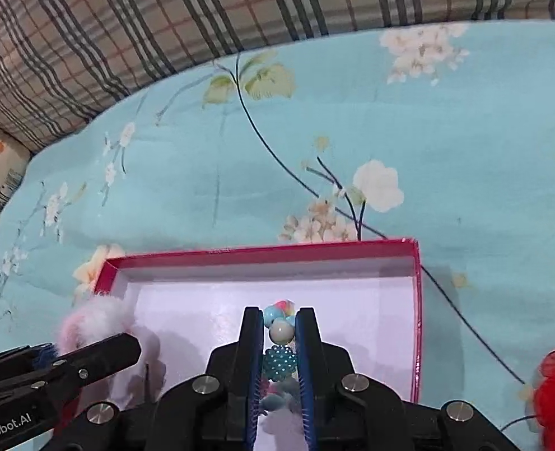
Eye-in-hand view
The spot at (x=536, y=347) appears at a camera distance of 0.114 metres.
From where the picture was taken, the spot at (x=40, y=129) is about 0.422 metres away.
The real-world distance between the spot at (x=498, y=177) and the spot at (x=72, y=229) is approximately 0.356 metres.
